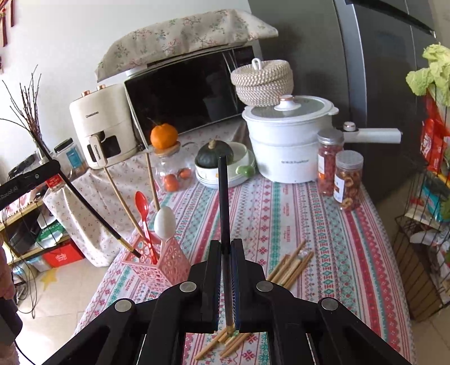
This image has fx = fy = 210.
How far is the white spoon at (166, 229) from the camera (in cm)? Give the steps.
True size: about 3.4 cm
Endpoints: (153, 229), (175, 229)
Apparent size = 175 - 153 = 22 px
Distance = focal length * true size / apparent size = 210 * 3.4 / 22 = 32.5 cm
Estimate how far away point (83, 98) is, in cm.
56.1
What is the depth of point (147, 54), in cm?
49.9
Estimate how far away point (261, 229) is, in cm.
42.5
